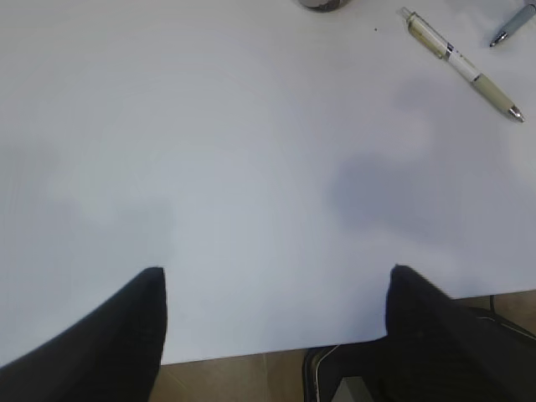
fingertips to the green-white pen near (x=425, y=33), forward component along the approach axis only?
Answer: About 30.7 cm.
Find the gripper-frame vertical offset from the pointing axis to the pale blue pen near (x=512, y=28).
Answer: 7.2 cm up.
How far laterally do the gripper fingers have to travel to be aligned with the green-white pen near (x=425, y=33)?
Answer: 14.0 cm right.
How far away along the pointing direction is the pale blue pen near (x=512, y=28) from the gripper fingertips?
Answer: About 30.6 cm.
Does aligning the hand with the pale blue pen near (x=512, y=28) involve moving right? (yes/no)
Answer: Yes.
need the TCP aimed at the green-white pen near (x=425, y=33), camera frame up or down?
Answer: Up.
